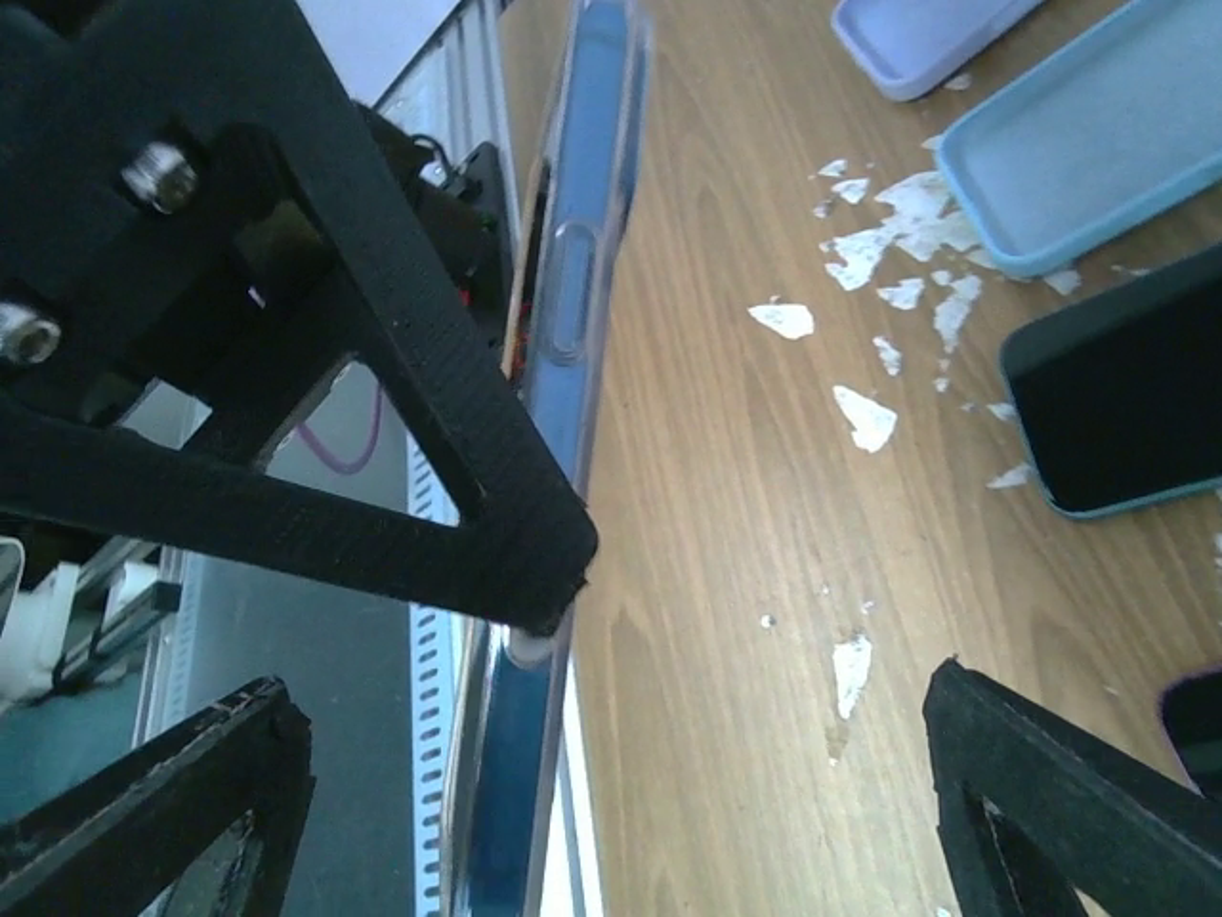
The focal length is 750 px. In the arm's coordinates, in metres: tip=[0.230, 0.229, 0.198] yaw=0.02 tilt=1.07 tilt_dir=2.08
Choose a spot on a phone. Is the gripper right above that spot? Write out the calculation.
Phone: at (1114, 381)
Going straight down, the gripper lands at: (1017, 760)
Offset right in the picture ≈ 0.053 m
Offset up in the picture ≈ 0.108 m
Picture right, in the arm's axes = (cos(yaw), sin(yaw)) = (cos(0.02), sin(0.02)) = (1.000, 0.020)
Picture up, in the arm's axes = (-sin(yaw), cos(yaw)) = (-0.020, 1.000)
Move = offset right × picture right + offset up × picture up = 0.053 × (1.000, 0.020) + 0.108 × (-0.020, 1.000) = (0.051, 0.109) m
New position = tip + move = (0.230, 0.229) + (0.051, 0.109) = (0.281, 0.338) m
Length of the move = √(0.051² + 0.109²) = 0.120 m
Lined up (within 0.02 m)? 0.120 ≥ 0.02, so no
